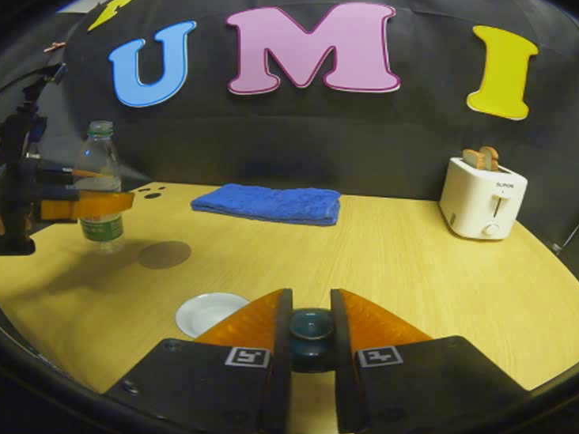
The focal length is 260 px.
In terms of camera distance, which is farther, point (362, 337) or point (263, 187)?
point (263, 187)

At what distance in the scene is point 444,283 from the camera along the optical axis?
0.315 m

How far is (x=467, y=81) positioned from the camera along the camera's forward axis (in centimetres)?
38.3

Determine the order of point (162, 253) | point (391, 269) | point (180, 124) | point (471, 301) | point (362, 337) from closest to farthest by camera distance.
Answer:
point (362, 337), point (471, 301), point (391, 269), point (162, 253), point (180, 124)

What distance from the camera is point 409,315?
0.268 meters

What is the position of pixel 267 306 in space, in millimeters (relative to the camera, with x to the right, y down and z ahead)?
(-11, 50, 122)

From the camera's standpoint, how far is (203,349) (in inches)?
2.91

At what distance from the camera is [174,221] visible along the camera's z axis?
540 mm

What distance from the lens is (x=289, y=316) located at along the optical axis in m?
0.113

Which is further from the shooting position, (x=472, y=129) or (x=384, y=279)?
(x=472, y=129)

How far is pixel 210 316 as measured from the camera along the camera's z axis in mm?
247

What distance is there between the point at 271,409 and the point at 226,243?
414mm

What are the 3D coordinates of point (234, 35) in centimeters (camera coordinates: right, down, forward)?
(-13.2, -46.6, 44.5)

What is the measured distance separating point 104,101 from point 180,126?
33.8cm

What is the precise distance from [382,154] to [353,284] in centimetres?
37.7

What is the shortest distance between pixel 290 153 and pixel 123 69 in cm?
61.2

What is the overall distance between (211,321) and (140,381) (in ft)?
0.673

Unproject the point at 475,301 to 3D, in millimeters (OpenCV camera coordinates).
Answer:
(249, 129, 267)

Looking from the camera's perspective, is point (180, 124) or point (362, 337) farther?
point (180, 124)

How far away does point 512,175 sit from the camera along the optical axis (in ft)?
1.136

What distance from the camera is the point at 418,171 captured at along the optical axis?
0.564m

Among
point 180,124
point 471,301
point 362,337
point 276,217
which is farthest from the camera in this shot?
point 180,124

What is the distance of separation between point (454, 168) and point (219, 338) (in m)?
0.584
